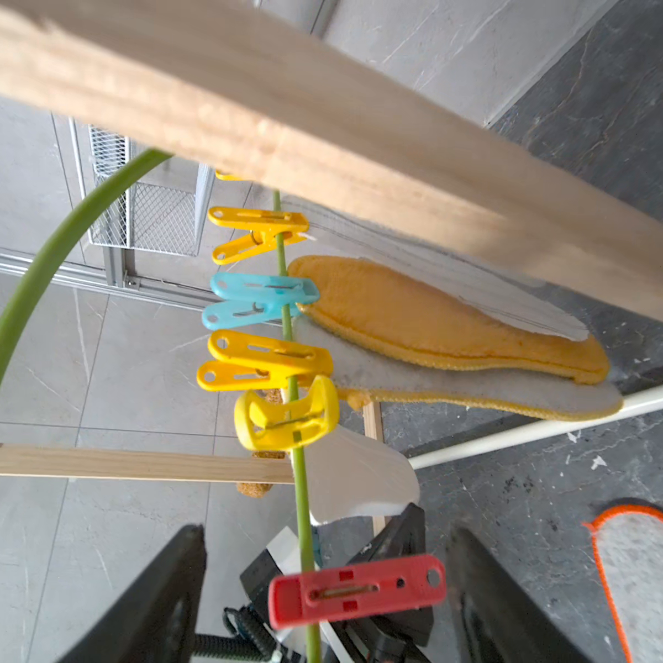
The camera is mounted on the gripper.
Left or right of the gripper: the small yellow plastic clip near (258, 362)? left
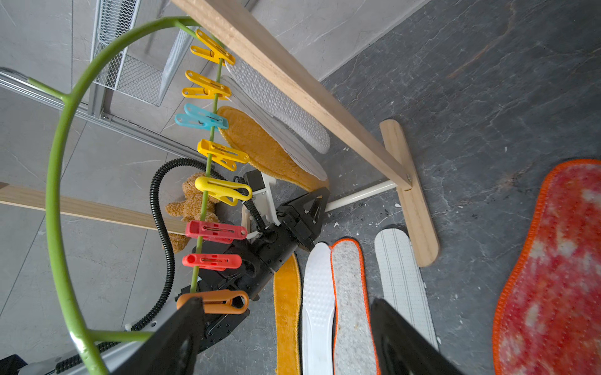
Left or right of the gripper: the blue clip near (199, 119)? left
